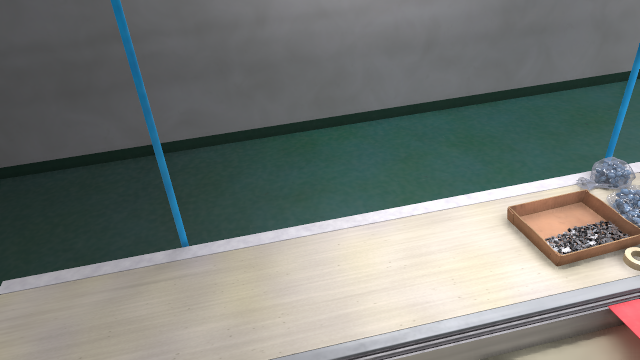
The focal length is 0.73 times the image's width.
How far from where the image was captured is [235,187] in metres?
3.46

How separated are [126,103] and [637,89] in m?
4.61

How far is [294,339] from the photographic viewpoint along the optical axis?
129.9 centimetres

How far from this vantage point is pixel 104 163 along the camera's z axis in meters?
3.90

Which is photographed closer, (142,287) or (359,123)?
(142,287)

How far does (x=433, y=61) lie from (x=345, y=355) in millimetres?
3337

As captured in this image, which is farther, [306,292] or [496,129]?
[496,129]

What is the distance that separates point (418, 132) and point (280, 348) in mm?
3012

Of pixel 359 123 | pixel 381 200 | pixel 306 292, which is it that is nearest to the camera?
pixel 306 292

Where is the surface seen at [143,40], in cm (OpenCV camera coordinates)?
(-131.0, -103.5, 348.3)

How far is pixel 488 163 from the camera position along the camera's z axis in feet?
11.52

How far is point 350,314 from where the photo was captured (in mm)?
1361

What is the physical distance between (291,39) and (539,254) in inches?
108.09

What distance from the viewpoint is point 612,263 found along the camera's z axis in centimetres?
146.5

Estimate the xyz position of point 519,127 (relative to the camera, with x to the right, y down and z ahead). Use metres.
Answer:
(1.684, -0.443, 3.961)

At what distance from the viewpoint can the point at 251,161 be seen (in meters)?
3.77

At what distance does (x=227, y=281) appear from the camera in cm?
150.7

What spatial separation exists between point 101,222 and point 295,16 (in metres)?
2.07

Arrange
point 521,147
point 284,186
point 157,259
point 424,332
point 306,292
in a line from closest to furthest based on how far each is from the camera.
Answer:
point 424,332 → point 306,292 → point 157,259 → point 284,186 → point 521,147

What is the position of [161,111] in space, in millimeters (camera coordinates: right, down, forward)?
(-1279, -553, 3789)

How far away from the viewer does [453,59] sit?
4115 mm

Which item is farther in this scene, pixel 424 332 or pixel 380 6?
pixel 380 6

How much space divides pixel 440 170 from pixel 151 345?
260.9 centimetres
